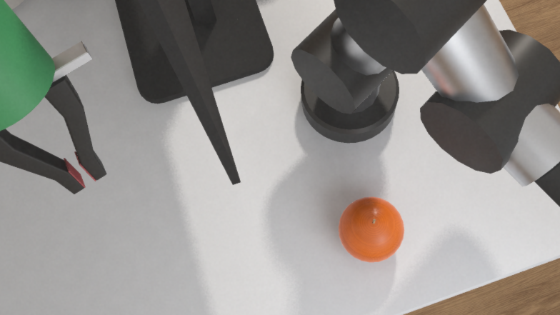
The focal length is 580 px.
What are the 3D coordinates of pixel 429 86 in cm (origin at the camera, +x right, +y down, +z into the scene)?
(17.6, -8.3, 67.7)

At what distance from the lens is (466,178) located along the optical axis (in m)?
0.638

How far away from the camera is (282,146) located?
665mm

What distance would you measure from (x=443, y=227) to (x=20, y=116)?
454 mm

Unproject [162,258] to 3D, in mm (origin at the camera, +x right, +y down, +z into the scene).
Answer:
(-127, 110, 632)

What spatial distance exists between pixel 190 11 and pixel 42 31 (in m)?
0.193

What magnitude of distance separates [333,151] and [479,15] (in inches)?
10.89

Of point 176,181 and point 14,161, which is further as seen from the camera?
point 176,181

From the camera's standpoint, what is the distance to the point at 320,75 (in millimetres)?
552

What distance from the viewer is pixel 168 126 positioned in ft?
2.244

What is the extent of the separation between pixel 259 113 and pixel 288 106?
0.116ft

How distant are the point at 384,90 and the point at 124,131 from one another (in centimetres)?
30.6

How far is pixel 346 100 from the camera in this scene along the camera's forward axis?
1.811ft

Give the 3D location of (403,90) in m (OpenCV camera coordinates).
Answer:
(0.145, -0.079, 0.678)

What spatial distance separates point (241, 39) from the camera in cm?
70.5

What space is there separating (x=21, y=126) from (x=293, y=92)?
32.8 centimetres

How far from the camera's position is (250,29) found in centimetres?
70.9

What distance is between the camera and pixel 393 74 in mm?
648

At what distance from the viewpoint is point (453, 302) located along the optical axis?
1260 mm
